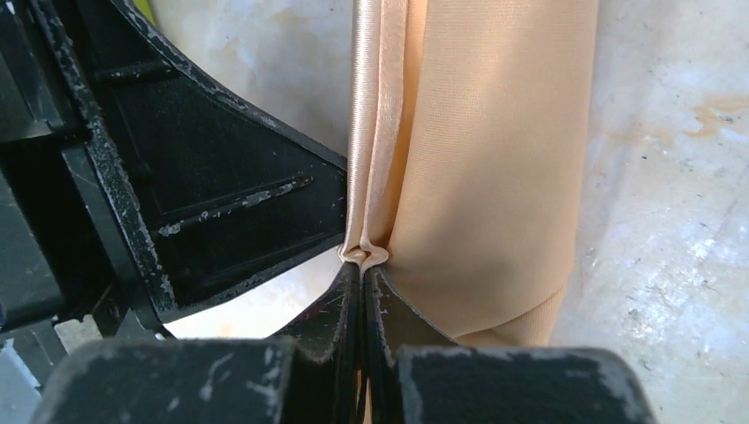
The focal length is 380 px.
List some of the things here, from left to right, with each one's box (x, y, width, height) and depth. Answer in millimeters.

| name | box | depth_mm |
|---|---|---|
| black plastic part | [0, 0, 75, 143] | 75 |
| black plastic part | [0, 170, 64, 160] | 76 |
| black plastic part | [0, 141, 114, 178] | 81 |
| black plastic part | [31, 0, 314, 327] | 101 |

